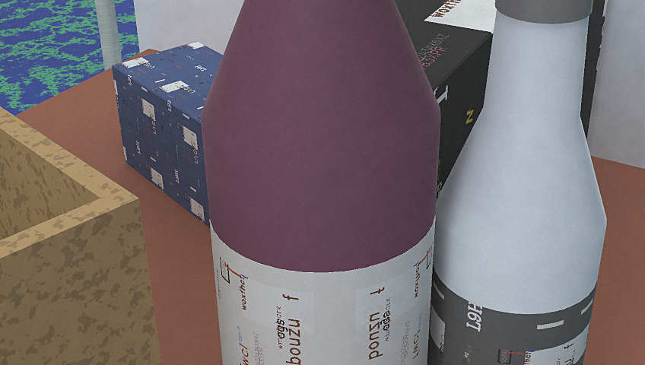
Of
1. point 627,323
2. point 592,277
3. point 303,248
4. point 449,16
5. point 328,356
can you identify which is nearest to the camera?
point 303,248

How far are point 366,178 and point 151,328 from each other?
9.3cm

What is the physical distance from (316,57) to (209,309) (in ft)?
0.905

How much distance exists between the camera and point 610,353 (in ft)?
1.527

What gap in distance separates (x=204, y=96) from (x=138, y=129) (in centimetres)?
7.0

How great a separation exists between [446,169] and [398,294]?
3.20 inches

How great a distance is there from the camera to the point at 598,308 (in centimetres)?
49.7

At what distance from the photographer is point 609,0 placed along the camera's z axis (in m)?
0.589

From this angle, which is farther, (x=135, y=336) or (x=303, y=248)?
(x=135, y=336)

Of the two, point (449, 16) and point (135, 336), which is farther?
point (449, 16)

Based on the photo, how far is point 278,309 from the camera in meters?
0.286

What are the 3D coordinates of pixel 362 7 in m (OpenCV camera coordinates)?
(0.011, -0.049, 0.255)

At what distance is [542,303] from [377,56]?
110mm

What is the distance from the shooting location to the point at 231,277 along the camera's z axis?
29.3 cm

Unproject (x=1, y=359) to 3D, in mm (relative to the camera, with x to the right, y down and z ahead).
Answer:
(-92, 51, 262)

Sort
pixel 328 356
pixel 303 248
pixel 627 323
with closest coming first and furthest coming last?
pixel 303 248, pixel 328 356, pixel 627 323

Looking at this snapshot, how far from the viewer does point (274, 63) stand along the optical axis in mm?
256

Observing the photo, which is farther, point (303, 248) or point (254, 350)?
point (254, 350)

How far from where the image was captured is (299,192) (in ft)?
0.858

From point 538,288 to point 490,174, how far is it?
0.042m

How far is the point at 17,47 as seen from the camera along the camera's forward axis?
2524mm

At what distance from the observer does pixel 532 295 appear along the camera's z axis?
30.8cm

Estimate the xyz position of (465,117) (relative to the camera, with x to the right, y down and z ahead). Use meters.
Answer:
(0.057, -0.026, 0.361)
